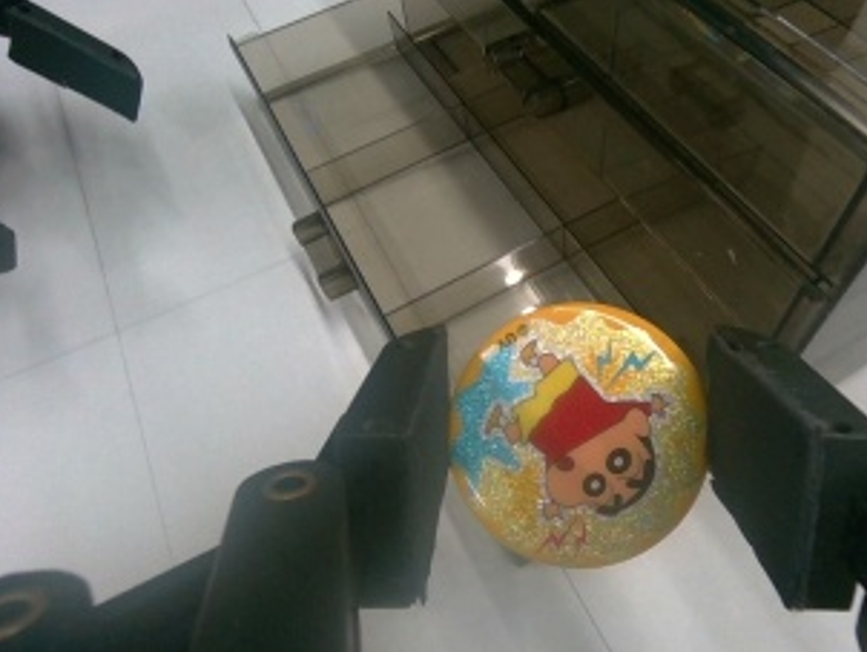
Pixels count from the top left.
### width of the round glittery yellow badge at (578, 420)?
It's about 3.5 centimetres across.

